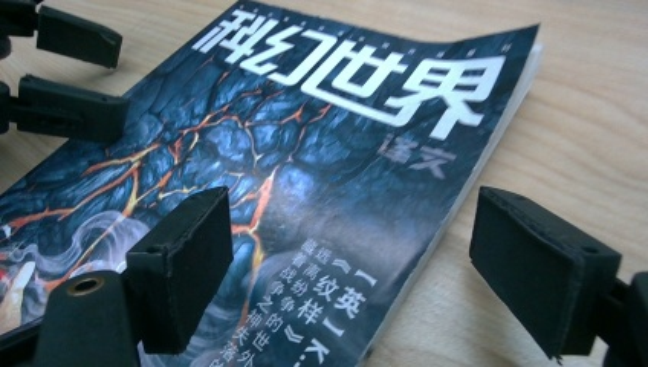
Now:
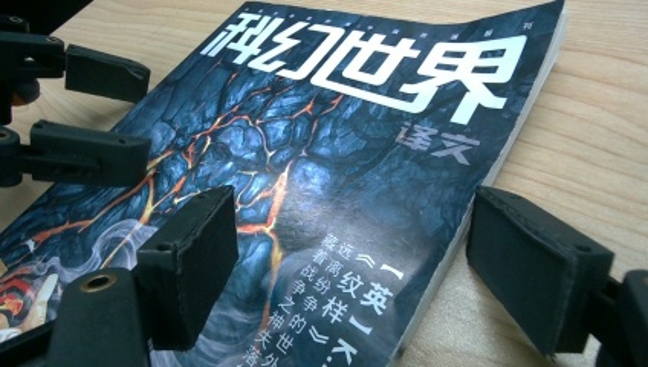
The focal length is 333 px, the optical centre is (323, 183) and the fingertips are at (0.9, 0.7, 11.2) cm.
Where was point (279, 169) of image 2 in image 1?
[266, 173]
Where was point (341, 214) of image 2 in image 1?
[322, 220]
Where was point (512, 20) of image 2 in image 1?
[492, 42]
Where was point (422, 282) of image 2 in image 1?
[393, 289]
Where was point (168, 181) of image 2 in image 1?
[153, 175]
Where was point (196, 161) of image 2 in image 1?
[182, 157]
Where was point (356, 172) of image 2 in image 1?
[339, 180]
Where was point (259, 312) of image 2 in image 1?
[238, 310]
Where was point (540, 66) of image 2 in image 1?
[514, 86]
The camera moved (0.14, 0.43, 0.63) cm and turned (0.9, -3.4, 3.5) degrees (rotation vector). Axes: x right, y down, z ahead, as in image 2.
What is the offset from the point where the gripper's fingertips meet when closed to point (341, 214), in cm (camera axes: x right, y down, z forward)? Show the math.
Same point in image 1: (322, 220)
Lens distortion: small
With the camera's turn undone = (322, 220) rotated by (-0.9, 3.4, -3.5) degrees = (344, 225)
Shift in y = 225 - 214 = 11 px
Pixels from centre = 225 - 183 = 42 px
Depth = (focal length · move down - pixels from centre · move ahead) / shift = (333 · 0.43 - 42 · 0.63) / 11 = (143.19 - 26.46) / 11 = 116.73 / 11 = 10.6 cm
Right of the camera = (x - centre x) · depth / focal length = (341 - 323) · 10.6 / 333 = 0.6 cm
Down from the camera = (y - centre y) · depth / focal length = (214 - 183) · 10.6 / 333 = 1.0 cm
Offset = (right, down, depth) - fingertips = (0.6, 1.0, 10.6) - (0.9, 0.7, 11.2) = (-0.3, 0.3, -0.6) cm
Between the fingers? yes
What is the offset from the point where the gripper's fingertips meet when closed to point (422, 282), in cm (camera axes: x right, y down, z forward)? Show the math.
Same point in image 1: (393, 289)
Lens distortion: small
With the camera's turn undone = (393, 289) rotated by (-0.9, 3.4, -3.5) degrees = (421, 291)
Shift in y = 291 - 282 = 9 px, too small to triangulate
Estimated depth ≈ 9.3 cm
Right of the camera = (x - centre x) · depth / focal length = (422 - 323) · 9.3 / 333 = 2.8 cm
Down from the camera = (y - centre y) · depth / focal length = (282 - 183) · 9.3 / 333 = 2.8 cm
Offset = (right, down, depth) - fingertips = (2.8, 2.8, 9.3) - (0.9, 0.7, 11.2) = (1.9, 2.1, -1.9) cm
Between the fingers? maybe
